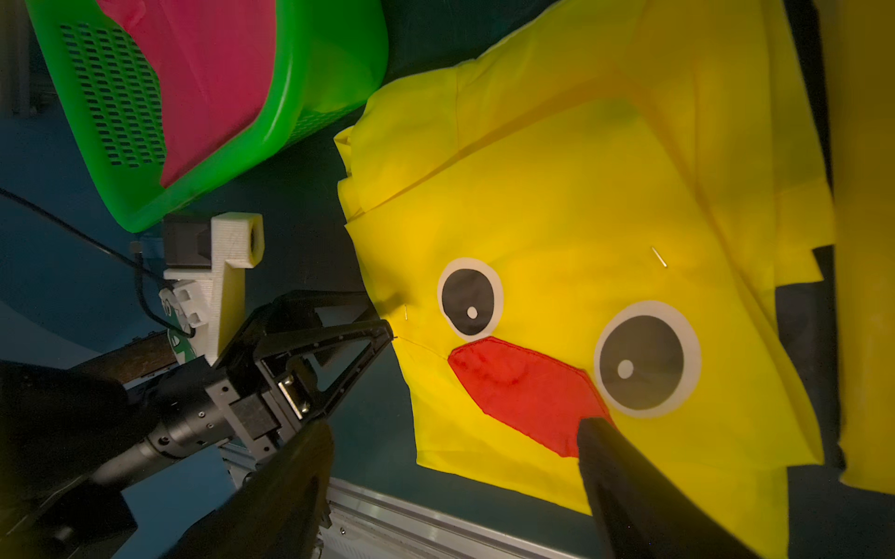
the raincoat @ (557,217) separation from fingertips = 11.8cm
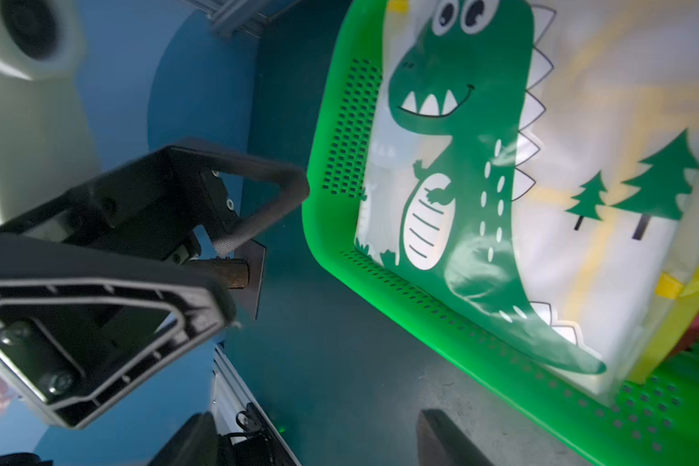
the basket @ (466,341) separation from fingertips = 16.1cm
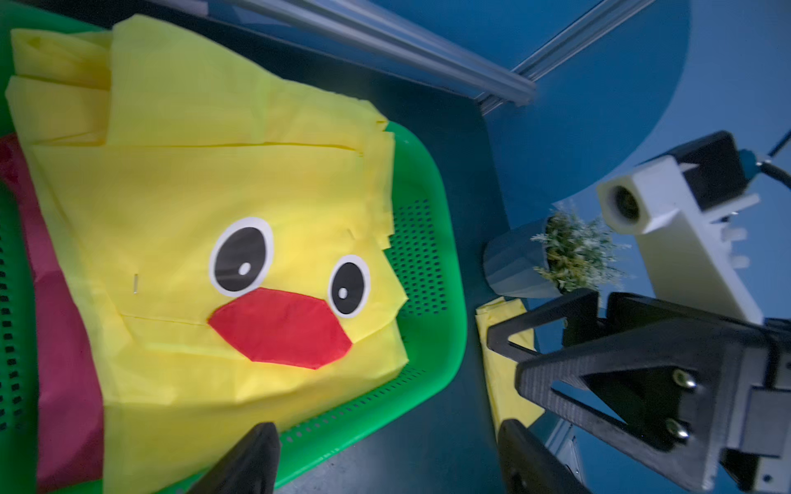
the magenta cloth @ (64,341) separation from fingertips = 21.4cm
